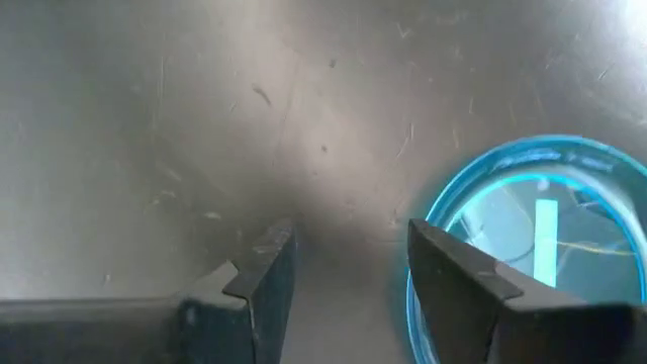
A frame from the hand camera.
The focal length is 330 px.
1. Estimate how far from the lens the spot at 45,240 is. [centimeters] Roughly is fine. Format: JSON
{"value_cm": 15}
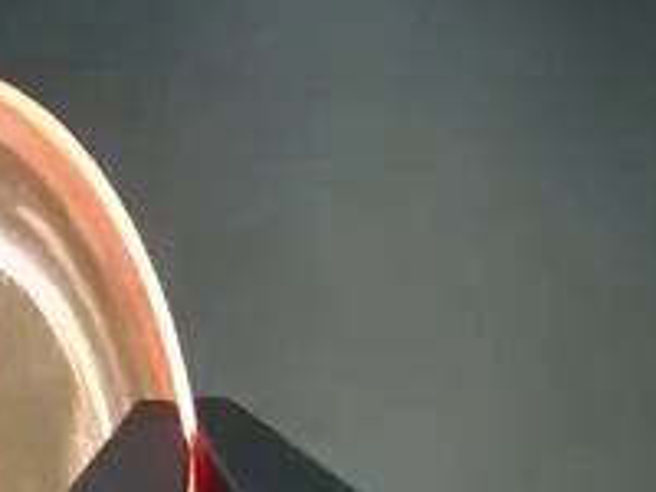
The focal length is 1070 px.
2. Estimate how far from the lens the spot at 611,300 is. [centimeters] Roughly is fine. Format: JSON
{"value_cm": 29}
